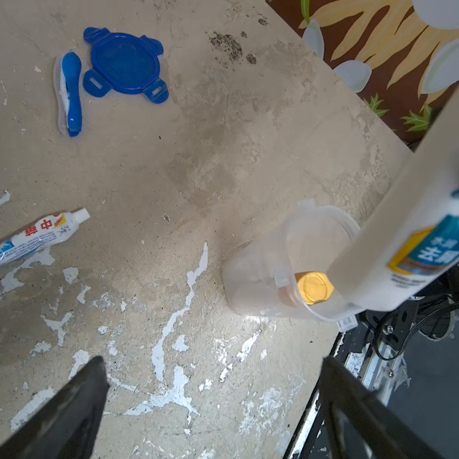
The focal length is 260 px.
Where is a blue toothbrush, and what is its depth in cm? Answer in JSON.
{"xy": [70, 93], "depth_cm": 29.5}
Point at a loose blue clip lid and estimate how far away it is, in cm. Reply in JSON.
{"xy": [124, 62], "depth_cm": 33.8}
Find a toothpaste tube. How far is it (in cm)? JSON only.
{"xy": [34, 241], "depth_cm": 23.9}
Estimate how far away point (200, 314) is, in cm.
28.2
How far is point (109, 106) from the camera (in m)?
0.320
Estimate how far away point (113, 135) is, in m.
0.310
